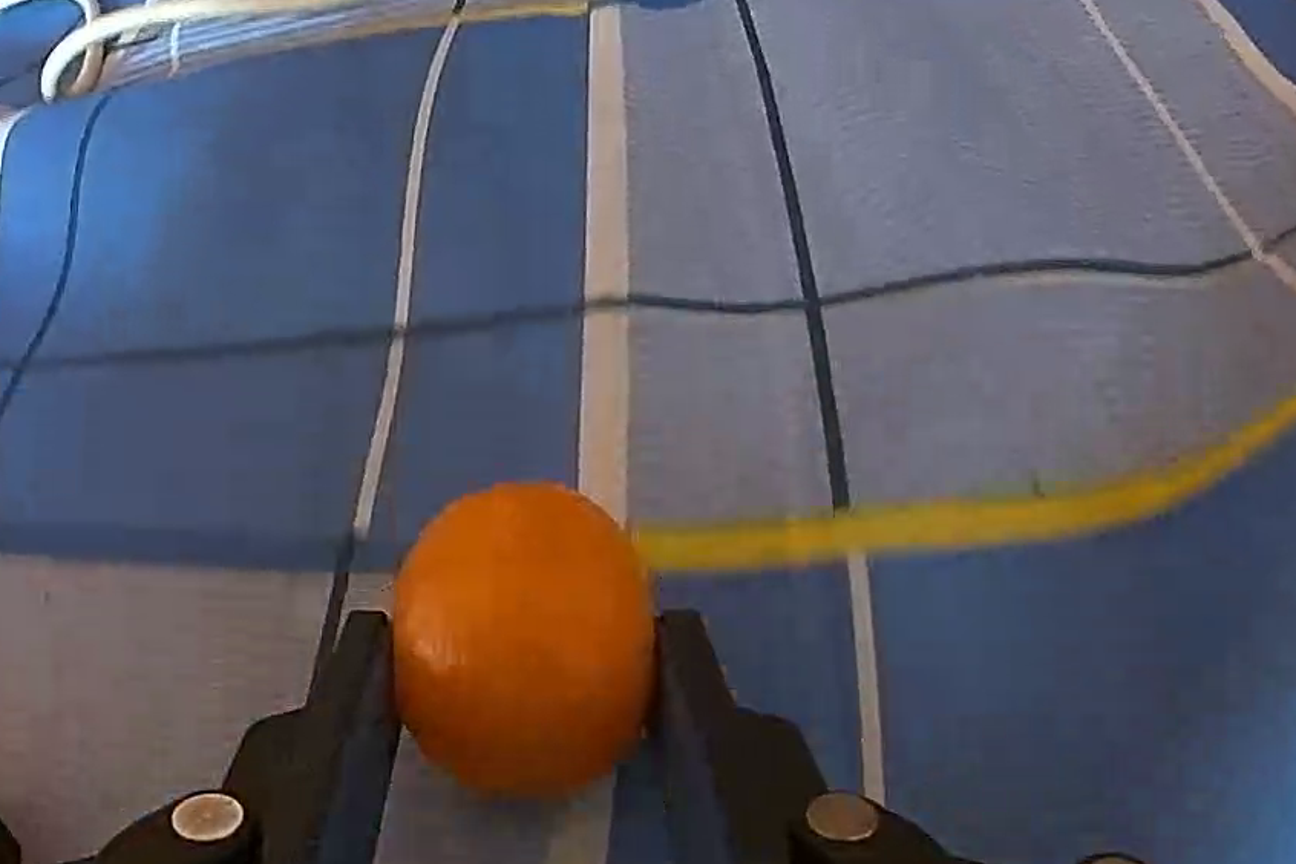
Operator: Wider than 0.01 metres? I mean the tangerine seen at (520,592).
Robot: Yes.
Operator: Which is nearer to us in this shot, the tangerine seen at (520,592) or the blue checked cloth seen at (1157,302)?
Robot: tangerine
